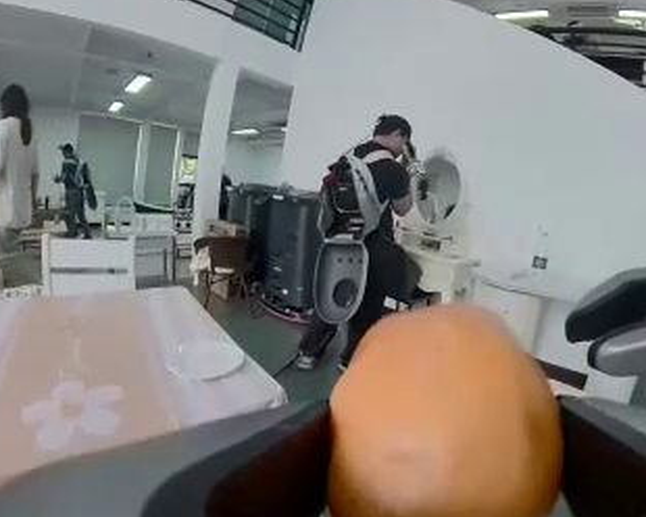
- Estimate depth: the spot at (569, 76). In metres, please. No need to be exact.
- about 1.60 metres
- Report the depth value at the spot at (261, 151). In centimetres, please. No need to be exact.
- about 833 centimetres
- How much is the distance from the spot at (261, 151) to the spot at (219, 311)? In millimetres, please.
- about 6322 millimetres
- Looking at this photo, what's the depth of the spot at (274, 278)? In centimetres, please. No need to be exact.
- about 289 centimetres
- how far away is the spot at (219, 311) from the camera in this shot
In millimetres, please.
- about 2921 millimetres
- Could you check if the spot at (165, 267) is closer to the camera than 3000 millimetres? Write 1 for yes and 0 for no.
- 0
